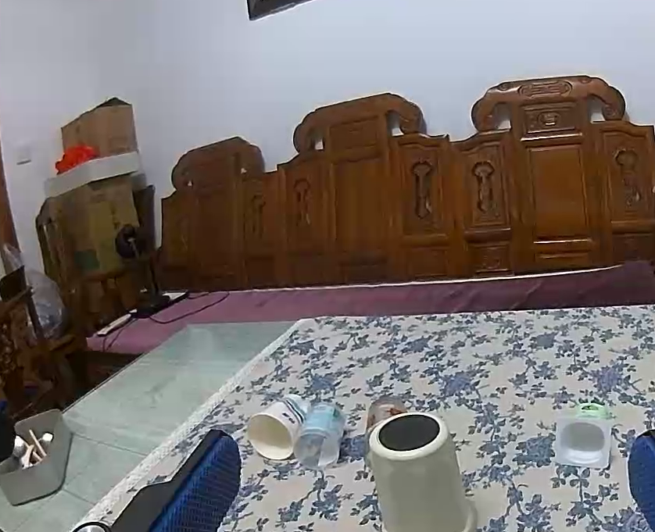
**What's the range from the camera to the surface at x=63, y=32? [m] Number only.**
2.30

**The surface at x=236, y=230 vs the surface at x=252, y=441: is the first one nearer the camera? (Y/N)**
N

**How far is the surface at x=84, y=312 located from the surface at x=525, y=469? [m] Number only.**
1.90

**Report the depth value at the surface at x=525, y=469. [m] Number only.**
0.47

**Estimate the true distance between the surface at x=430, y=473 and the surface at x=63, y=32. [m] Number only.**
3.01

**Using depth, how far is the surface at x=166, y=126 from the surface at x=236, y=230? [m] Number only.**
0.71

